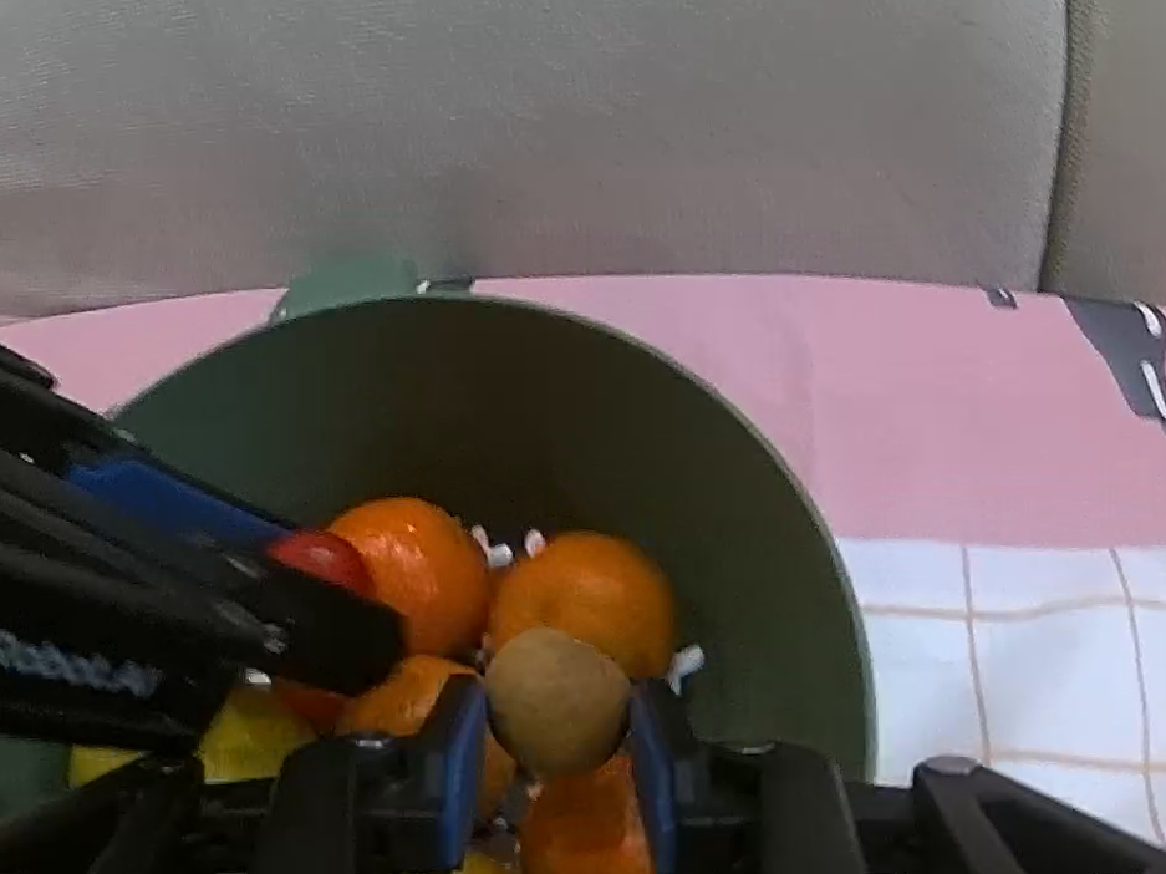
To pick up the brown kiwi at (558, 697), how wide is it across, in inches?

0.9 inches.

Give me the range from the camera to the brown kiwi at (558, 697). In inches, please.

5.5 inches.

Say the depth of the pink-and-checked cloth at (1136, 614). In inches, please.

8.6 inches.

